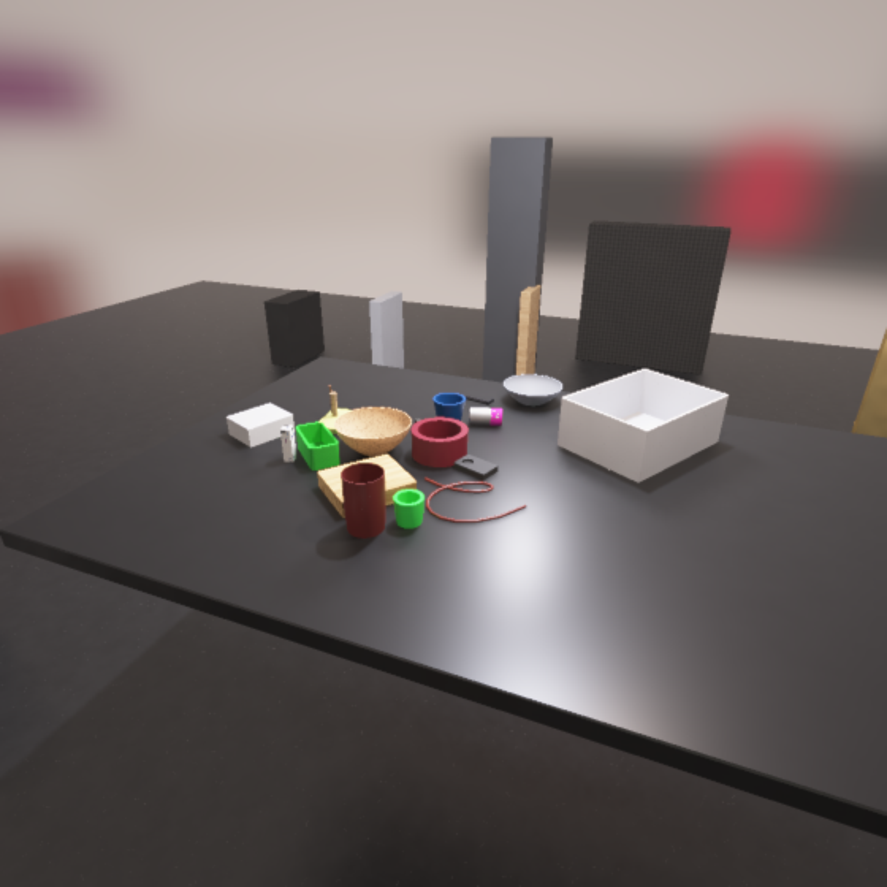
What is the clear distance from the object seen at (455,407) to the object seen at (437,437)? 0.041m
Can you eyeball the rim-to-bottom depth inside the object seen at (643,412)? 0.089m
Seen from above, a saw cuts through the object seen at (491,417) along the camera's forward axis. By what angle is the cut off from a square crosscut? 5 degrees
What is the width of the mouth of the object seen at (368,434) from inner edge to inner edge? 0.130m
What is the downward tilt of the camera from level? 26 degrees
